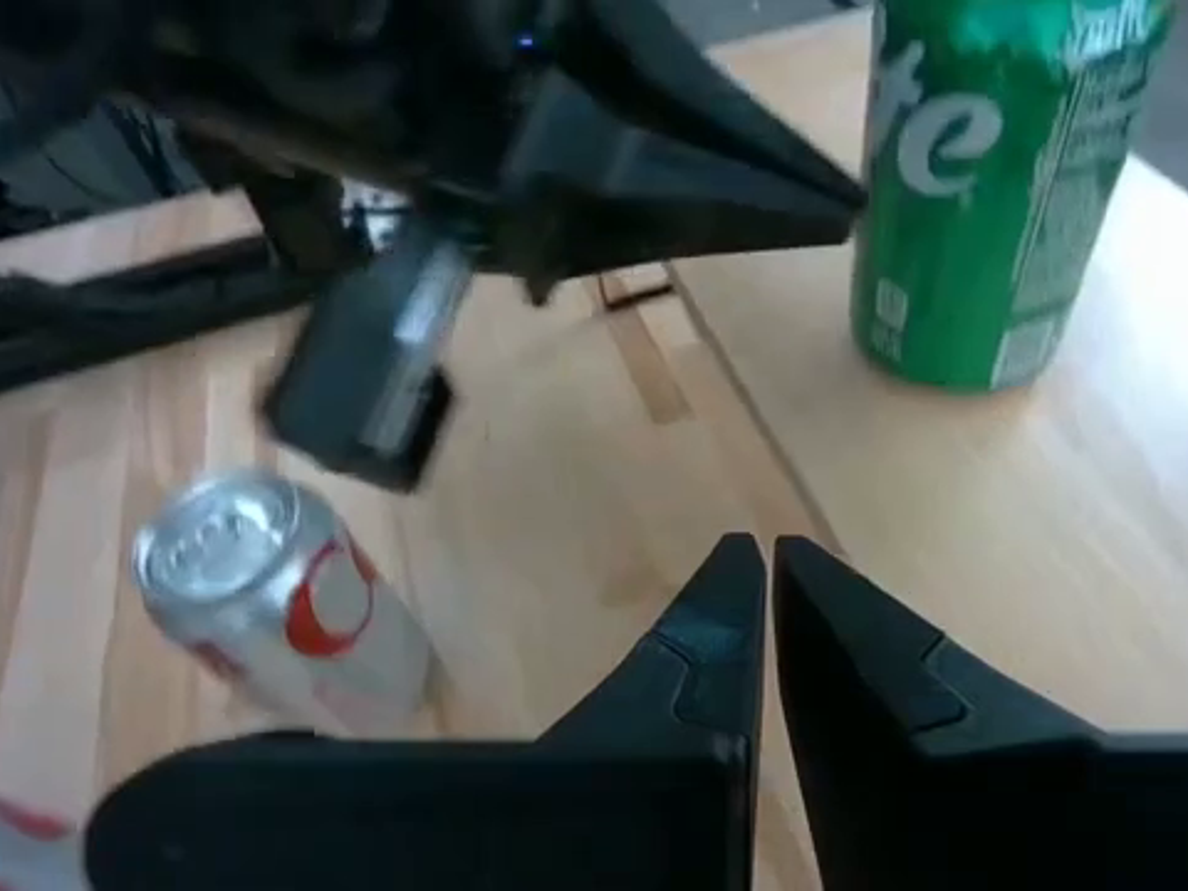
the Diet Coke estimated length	0.126 m.
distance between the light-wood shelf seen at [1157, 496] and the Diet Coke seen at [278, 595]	0.266 m.
